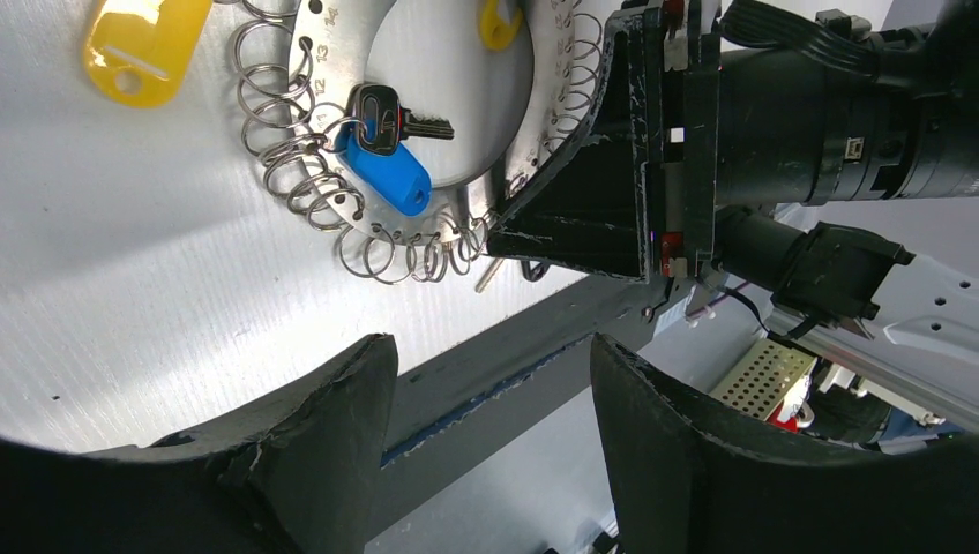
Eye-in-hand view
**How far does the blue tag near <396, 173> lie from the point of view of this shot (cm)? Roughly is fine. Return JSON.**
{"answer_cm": 20}

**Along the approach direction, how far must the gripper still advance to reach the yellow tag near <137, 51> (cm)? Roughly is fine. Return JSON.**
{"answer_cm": 6}

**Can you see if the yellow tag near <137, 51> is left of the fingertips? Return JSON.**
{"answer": true}

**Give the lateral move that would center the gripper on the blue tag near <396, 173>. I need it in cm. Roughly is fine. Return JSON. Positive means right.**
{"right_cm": -4}

